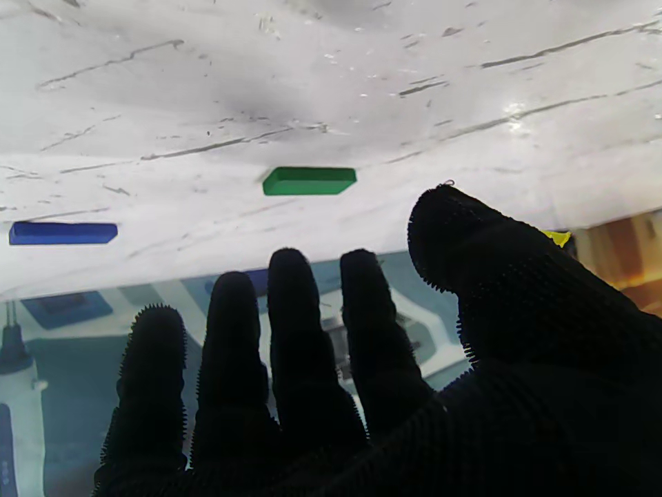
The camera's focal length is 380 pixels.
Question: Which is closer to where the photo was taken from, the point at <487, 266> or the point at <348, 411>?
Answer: The point at <487, 266> sits closer.

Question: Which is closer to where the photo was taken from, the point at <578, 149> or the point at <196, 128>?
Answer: The point at <196, 128> sits closer.

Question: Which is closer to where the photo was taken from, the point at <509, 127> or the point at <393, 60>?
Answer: The point at <393, 60> sits closer.

